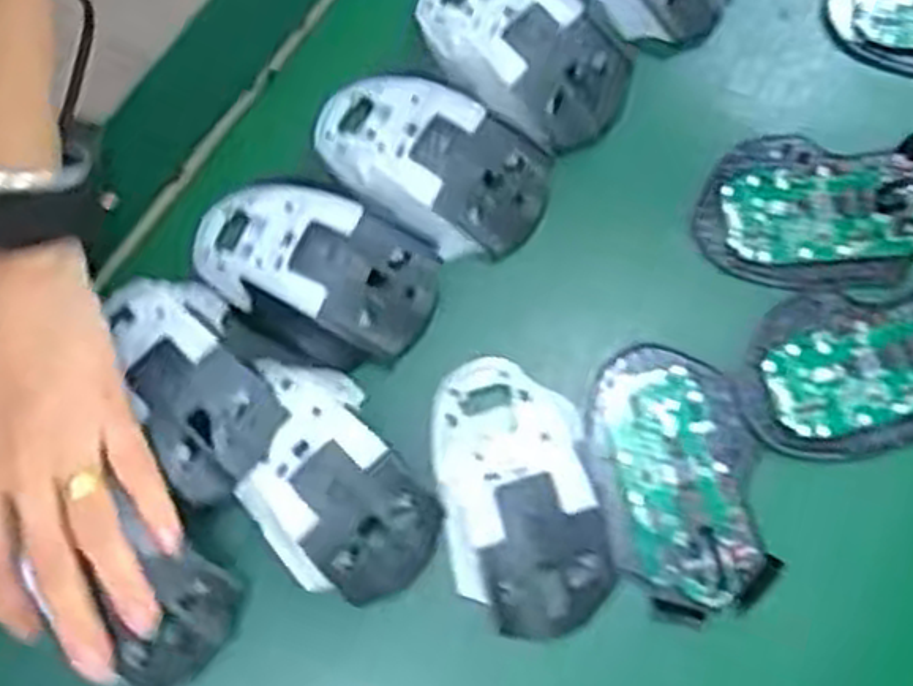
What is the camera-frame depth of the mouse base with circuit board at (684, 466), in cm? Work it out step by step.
Opposite edges: (644, 344), (716, 619)
True span across the line of sight ≈ 12.1 cm
Span in the image = √((716 − 644)² + (619 − 344)²) = 284 px
Focal length ≈ 1120 px
Distance = focal length × true span ÷ span in the image = 1120 × 12.1 ÷ 284 = 47.7 cm
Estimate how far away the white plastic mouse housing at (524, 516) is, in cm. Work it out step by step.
Opposite edges: (485, 357), (550, 641)
True span across the line of sight ≈ 12.3 cm
Span in the image = √((550 − 485)² + (641 − 357)²) = 291 px
Distance = focal length × true span ÷ span in the image = 1120 × 12.3 ÷ 291 = 47.3 cm
